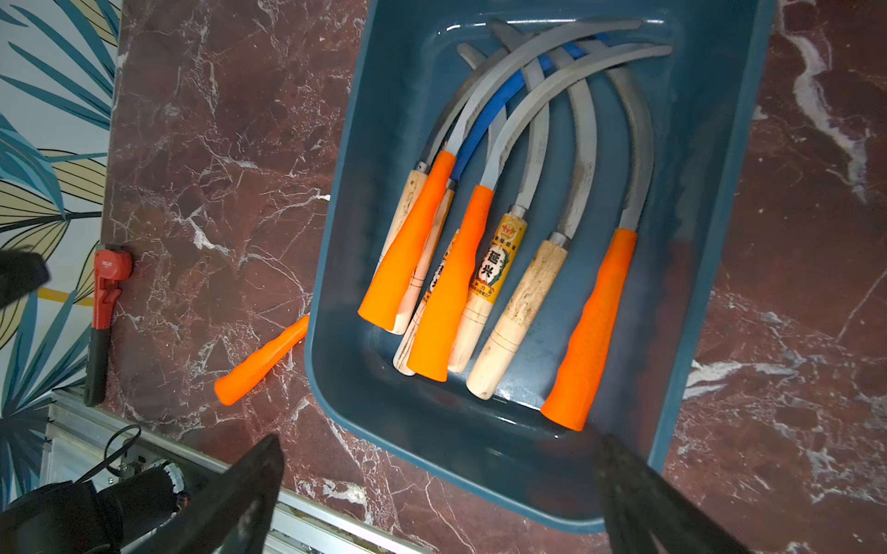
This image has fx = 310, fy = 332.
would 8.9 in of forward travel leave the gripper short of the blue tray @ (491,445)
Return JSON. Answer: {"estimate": false}
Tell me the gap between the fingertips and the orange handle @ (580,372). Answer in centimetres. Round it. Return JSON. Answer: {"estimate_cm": 18}
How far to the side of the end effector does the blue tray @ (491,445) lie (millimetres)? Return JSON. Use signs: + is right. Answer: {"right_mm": 42}
